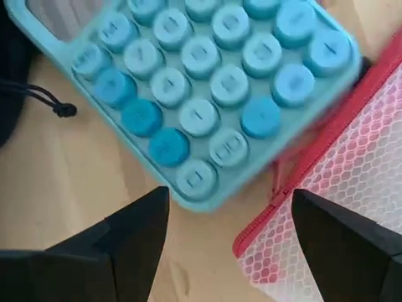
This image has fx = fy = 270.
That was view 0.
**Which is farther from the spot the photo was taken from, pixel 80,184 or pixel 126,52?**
pixel 80,184

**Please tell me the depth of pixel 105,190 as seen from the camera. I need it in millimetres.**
167 millimetres

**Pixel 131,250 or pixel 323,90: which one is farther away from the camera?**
pixel 323,90

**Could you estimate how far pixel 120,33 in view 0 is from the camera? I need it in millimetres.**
147 millimetres

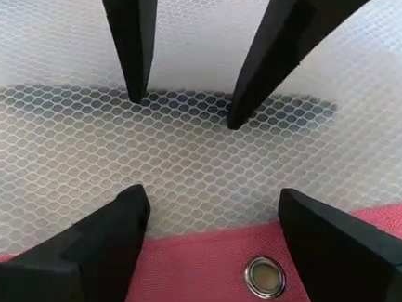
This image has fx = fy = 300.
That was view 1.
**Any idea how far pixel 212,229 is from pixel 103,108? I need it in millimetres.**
65 millimetres

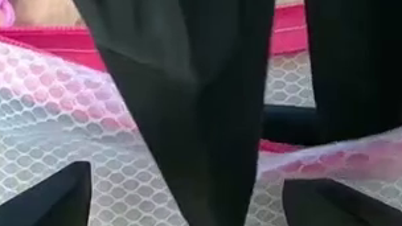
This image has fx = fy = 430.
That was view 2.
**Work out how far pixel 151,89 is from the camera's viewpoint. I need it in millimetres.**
69 millimetres

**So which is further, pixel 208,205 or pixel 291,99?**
pixel 291,99

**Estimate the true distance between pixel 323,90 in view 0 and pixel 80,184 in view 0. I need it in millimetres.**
148 millimetres

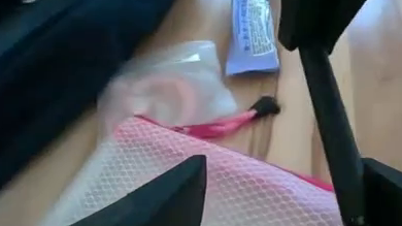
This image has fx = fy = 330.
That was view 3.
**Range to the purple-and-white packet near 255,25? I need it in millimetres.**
287 millimetres

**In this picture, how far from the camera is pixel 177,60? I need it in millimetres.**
288 millimetres

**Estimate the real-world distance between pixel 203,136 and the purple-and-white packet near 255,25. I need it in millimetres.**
116 millimetres

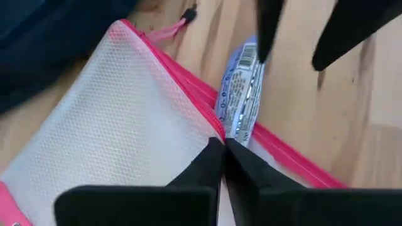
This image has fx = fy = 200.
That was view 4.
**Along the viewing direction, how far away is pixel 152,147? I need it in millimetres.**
216 millimetres

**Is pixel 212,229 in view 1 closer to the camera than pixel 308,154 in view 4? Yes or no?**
yes

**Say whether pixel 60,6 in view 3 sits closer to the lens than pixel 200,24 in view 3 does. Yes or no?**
yes

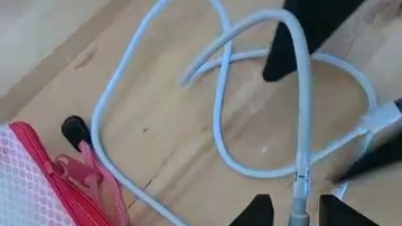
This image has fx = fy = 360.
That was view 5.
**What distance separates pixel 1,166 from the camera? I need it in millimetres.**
179 millimetres

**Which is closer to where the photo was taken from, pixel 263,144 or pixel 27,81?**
pixel 263,144

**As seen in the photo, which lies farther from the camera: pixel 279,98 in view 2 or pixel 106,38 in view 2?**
pixel 279,98 in view 2

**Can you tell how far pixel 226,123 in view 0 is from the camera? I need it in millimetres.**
139 millimetres

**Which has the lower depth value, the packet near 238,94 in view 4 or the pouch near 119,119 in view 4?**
the packet

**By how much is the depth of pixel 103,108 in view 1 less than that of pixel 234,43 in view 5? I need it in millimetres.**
87 millimetres

